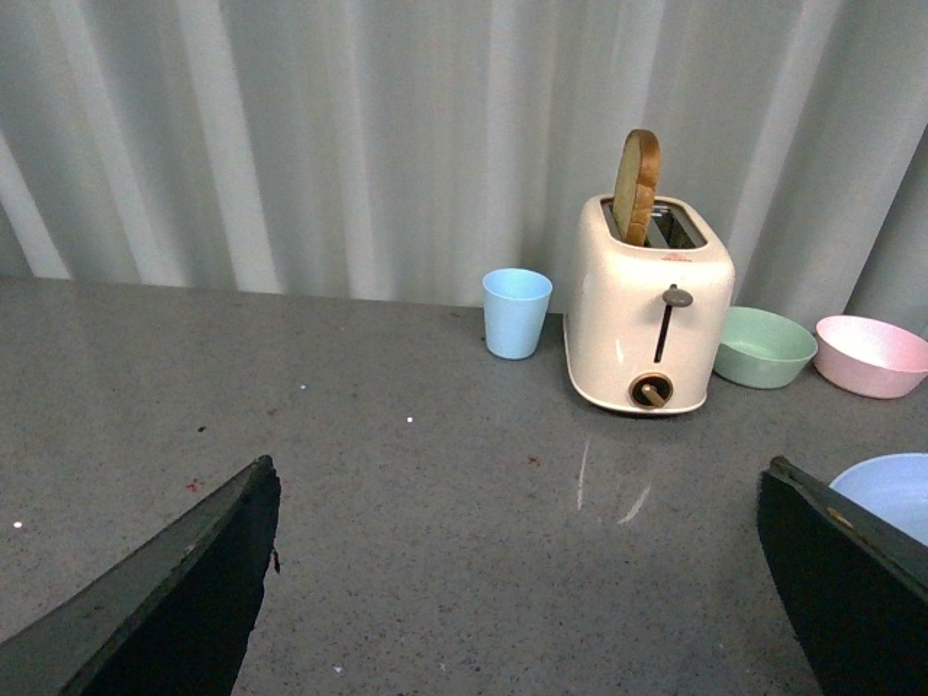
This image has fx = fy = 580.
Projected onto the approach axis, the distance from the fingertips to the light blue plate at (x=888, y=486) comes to 23 centimetres.
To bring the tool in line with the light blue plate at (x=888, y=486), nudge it right.
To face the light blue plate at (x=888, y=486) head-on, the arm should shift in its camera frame down.
